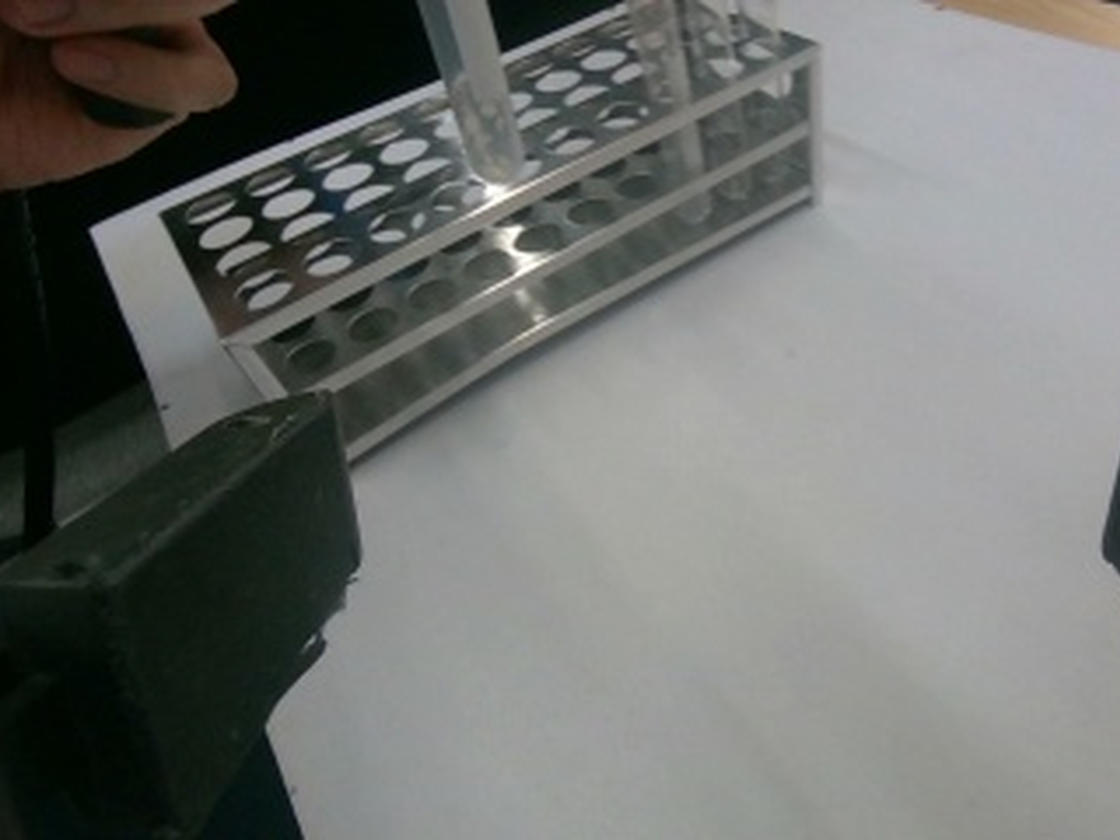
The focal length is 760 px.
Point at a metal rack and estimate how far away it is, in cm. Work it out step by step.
Pixel: (400, 295)
Edge pixels: (227, 347), (816, 86)
Apparent size = sqrt((816 - 227)**2 + (347 - 86)**2) = 644 px
True size ~ 24.1 cm
Depth = focal length * true size / apparent size = 760 * 24.1 / 644 = 28.4 cm
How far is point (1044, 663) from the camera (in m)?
0.198
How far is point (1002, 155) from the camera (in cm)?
35.8
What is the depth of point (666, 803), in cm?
18.8
